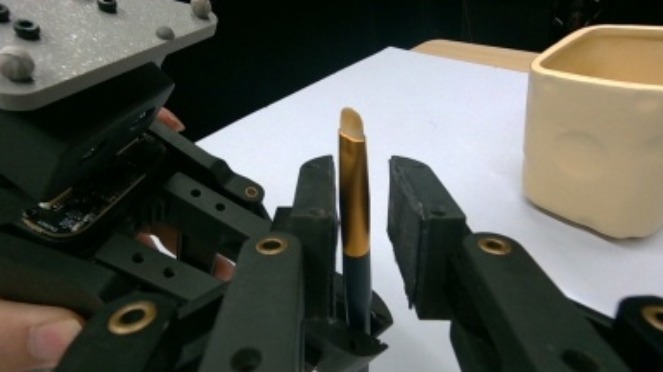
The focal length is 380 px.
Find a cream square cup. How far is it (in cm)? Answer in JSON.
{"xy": [610, 168], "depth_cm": 21.2}
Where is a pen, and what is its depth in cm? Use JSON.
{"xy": [352, 139], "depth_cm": 6.2}
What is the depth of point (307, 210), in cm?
9.2
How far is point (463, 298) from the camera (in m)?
0.09
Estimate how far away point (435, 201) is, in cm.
9.8
